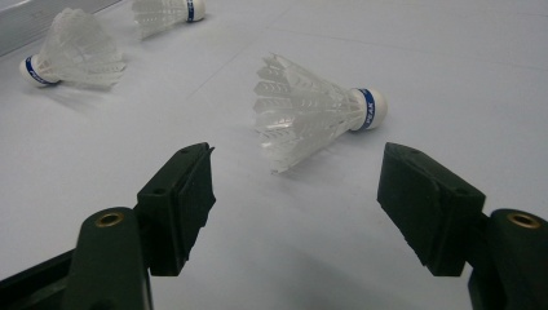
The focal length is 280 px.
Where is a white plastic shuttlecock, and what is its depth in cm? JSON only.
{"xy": [309, 110], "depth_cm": 13.8}
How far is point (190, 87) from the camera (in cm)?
23.5
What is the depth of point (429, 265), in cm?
7.8
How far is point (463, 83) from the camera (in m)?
0.213
